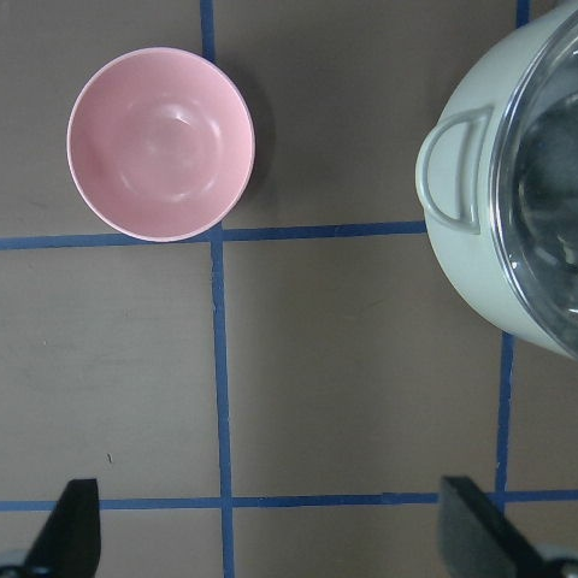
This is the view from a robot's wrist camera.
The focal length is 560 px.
**I'd like the distance from the camera to the pink bowl.**
About 43.9 cm.

**Width of the pink bowl greater than 32 cm?**
No.

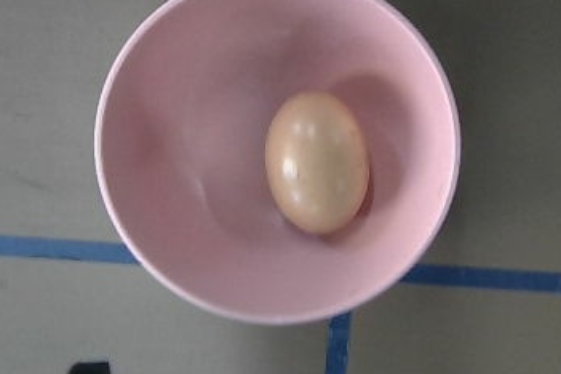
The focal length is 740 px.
**I'd like the distance from the camera to the pink bowl.**
About 31.0 cm.

**Width of the light-brown egg greater than 8.8 cm?**
No.

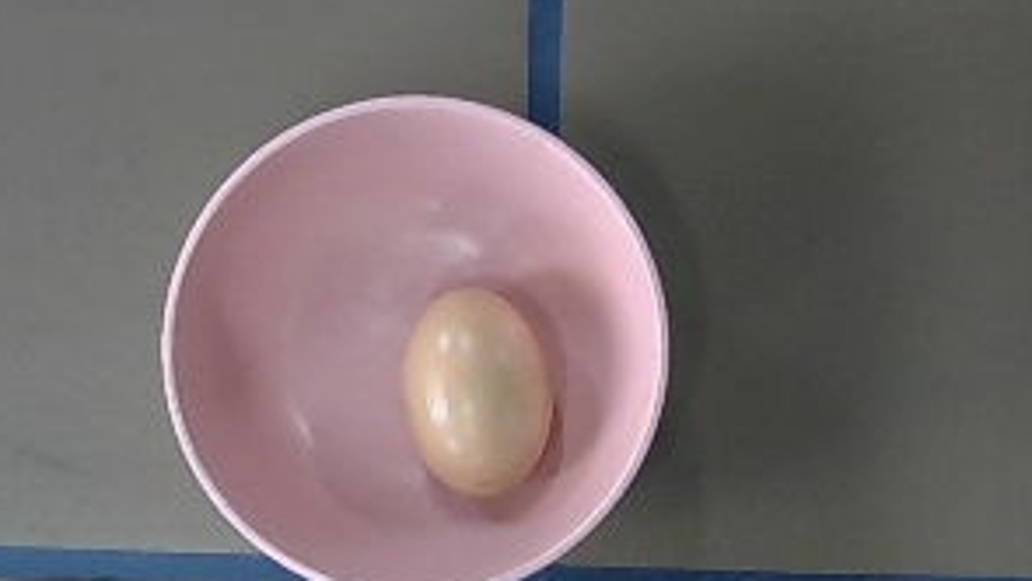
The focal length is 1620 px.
**I'd like the distance from the camera to the light-brown egg.**
About 44.9 cm.

